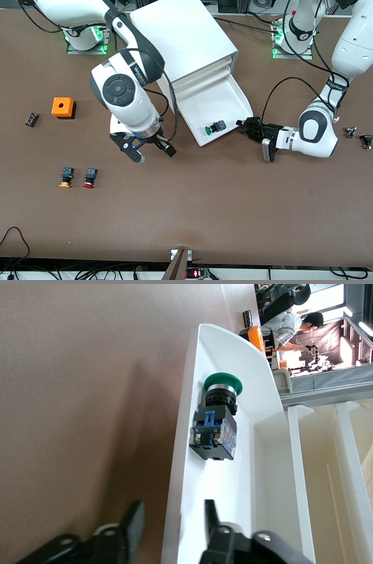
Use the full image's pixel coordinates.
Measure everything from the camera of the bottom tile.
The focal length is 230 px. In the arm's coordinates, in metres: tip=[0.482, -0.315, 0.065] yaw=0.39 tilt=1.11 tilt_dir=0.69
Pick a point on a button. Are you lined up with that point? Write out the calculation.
Button: pixel (217, 424)
Where the gripper would land if it went straight down: (103, 505)
Error right in the picture ≈ 0.026 m
Error up in the picture ≈ 0.067 m
Picture right, in the arm's axes = (cos(yaw), sin(yaw)) = (cos(0.39), sin(0.39)) = (0.925, 0.380)
Picture up, in the arm's axes = (-sin(yaw), cos(yaw)) = (-0.380, 0.925)
Move = error right × picture right + error up × picture up = 0.026 × (0.925, 0.380) + 0.067 × (-0.380, 0.925) = (-0.001, 0.072) m
Goal = tip + move = (0.482, -0.315) + (-0.001, 0.072) = (0.481, -0.243) m
Length of the move = √((-0.001)² + 0.072²) = 0.072 m
Lined up (within 0.02 m)? 0.072 ≥ 0.02, so no
